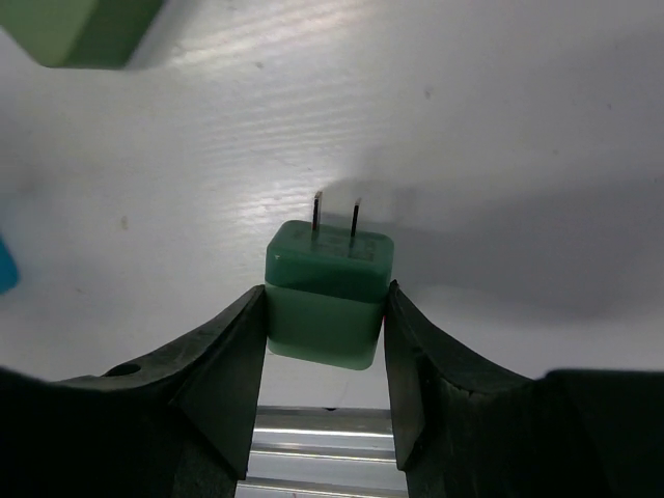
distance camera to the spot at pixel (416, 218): 15.2 cm.
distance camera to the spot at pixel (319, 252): 12.8 cm.
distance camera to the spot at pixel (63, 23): 12.5 cm.
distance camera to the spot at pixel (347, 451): 21.0 cm.
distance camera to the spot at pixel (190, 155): 16.5 cm.
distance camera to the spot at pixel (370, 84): 13.7 cm.
